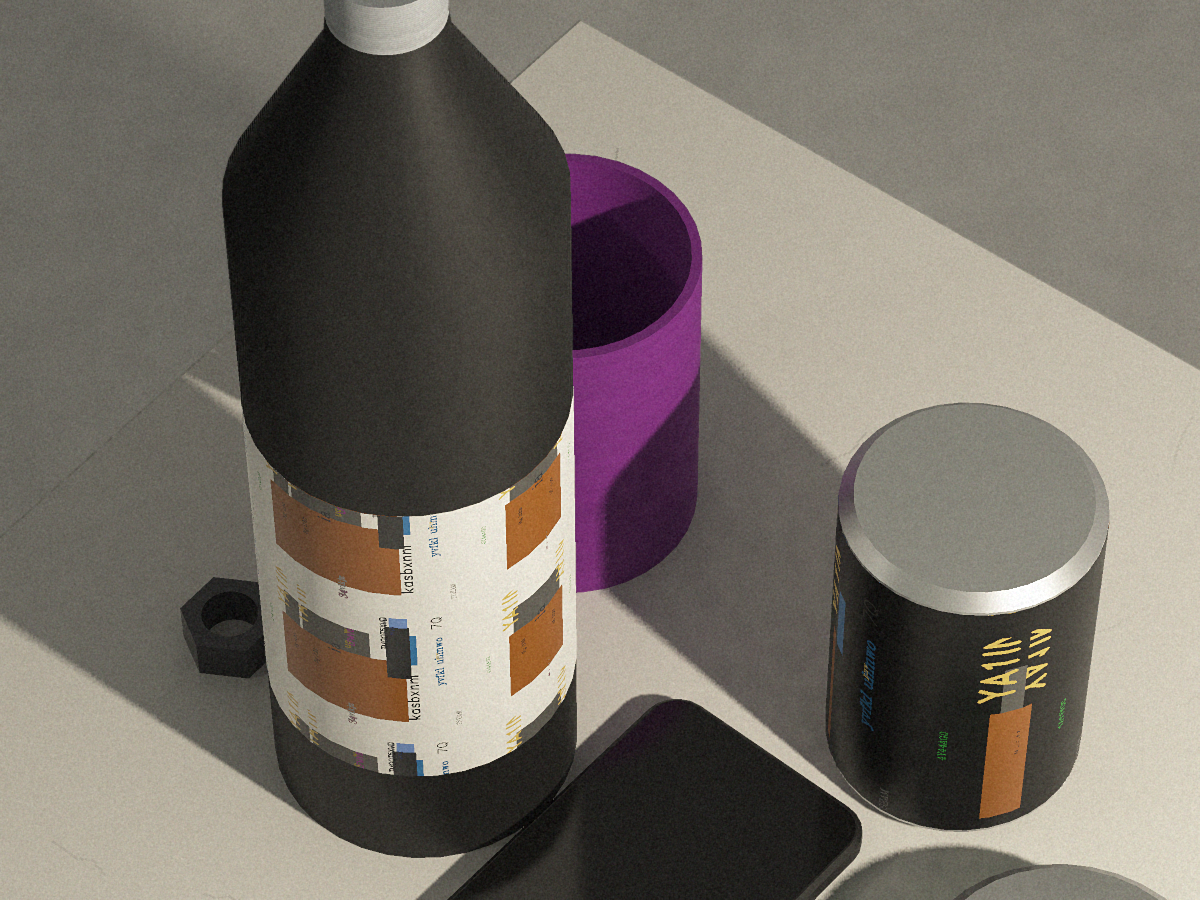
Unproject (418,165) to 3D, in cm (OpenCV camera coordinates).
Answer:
(-4.4, -6.9, 111.4)

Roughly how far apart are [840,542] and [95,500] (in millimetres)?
258

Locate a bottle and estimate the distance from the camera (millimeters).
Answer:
(409,431), 1161 millimeters

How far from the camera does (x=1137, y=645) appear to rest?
1355mm

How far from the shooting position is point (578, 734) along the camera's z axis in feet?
4.379

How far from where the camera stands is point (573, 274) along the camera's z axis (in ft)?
4.501

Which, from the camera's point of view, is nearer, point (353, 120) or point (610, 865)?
point (353, 120)

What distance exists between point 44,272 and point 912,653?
1338 millimetres

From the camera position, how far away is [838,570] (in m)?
1.263

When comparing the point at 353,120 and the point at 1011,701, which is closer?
the point at 353,120

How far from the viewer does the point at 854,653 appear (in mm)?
1272

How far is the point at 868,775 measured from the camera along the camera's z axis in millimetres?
1304

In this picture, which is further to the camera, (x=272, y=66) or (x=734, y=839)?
(x=272, y=66)

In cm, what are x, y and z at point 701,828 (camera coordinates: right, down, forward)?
(2.9, 10.7, 130.3)

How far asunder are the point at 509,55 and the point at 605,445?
132.8 cm

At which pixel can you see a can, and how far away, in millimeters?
(963, 614), 1230 millimeters

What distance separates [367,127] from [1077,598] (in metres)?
0.257

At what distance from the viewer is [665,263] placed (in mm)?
1346

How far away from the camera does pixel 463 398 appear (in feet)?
3.794
